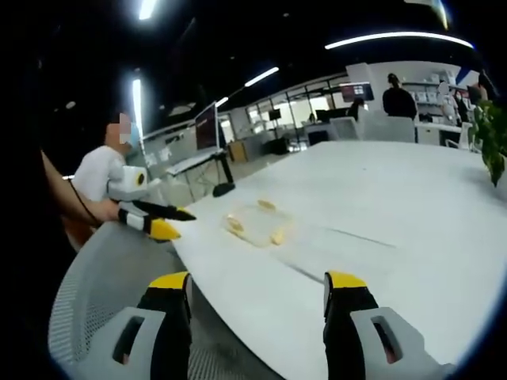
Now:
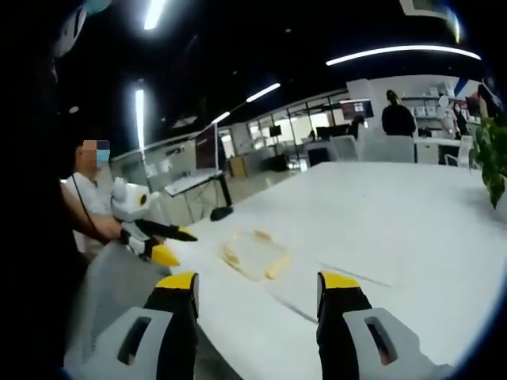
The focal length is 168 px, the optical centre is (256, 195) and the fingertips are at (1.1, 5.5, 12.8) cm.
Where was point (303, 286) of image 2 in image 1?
[309, 250]
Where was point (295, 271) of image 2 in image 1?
[300, 237]
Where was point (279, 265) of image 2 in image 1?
[285, 232]
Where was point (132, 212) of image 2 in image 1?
[130, 192]
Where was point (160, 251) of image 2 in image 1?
[160, 224]
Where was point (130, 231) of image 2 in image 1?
[128, 209]
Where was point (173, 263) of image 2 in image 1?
[174, 235]
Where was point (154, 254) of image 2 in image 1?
[154, 228]
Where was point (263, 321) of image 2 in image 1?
[270, 285]
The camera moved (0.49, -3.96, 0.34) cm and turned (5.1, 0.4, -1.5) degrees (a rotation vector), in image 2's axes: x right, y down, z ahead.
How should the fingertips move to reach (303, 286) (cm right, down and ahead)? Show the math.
Same point in image 1: (309, 250)
Lens distortion: too large to triangulate
Estimated depth ≈ 24.9 cm
Right of the camera ≈ 7.9 cm
Down from the camera ≈ 15.7 cm
Offset = (right, down, depth) − fingertips = (7.9, 15.7, 24.9) − (1.1, 5.5, 12.8) = (6.8, 10.2, 12.1) cm
Between the fingers? no
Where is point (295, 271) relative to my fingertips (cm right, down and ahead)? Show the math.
Same point in image 1: (300, 237)
Lens distortion: too large to triangulate
Estimated depth ≈ 28.9 cm
Right of the camera ≈ 7.3 cm
Down from the camera ≈ 14.5 cm
Offset = (right, down, depth) − fingertips = (7.3, 14.5, 28.9) − (1.1, 5.5, 12.8) = (6.2, 9.0, 16.1) cm
Between the fingers? no
